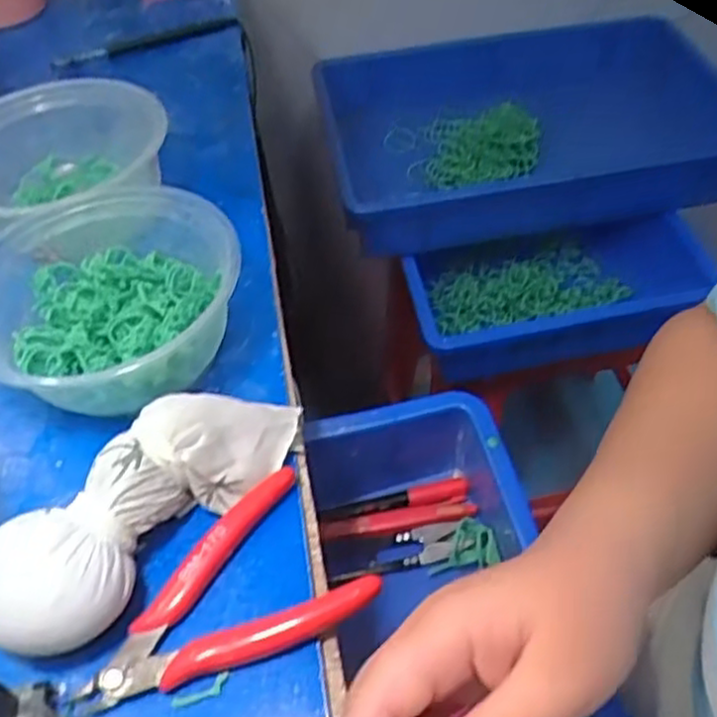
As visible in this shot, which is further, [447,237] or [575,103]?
[575,103]

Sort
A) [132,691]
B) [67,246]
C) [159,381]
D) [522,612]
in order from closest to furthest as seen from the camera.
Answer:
[522,612] → [132,691] → [159,381] → [67,246]

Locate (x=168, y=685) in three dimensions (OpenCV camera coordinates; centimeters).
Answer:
(-7.3, 12.7, 29.1)

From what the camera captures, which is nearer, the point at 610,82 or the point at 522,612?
the point at 522,612

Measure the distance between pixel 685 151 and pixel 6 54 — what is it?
60.8 cm

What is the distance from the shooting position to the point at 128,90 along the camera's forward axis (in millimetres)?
484

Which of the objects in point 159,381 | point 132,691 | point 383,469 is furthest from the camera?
point 383,469

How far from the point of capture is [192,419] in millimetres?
335

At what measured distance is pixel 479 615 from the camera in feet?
0.771

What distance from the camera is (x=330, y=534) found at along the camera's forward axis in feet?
1.531

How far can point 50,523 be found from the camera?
1.017 feet

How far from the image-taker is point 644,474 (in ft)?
0.967

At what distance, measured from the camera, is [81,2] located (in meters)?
0.720

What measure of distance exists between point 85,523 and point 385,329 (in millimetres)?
789

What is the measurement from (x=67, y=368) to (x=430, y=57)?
619mm

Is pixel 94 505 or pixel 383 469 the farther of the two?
pixel 383 469

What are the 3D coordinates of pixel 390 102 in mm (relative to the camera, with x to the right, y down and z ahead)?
(36, -281, 826)

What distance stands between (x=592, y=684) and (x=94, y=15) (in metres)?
0.706

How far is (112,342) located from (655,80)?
26.57 inches

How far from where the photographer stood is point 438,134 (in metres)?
0.825

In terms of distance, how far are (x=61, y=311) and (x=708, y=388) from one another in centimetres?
32.3

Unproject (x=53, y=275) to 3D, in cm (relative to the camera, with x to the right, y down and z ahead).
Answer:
(-15.9, -4.3, 40.0)

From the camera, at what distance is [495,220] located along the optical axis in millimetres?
712
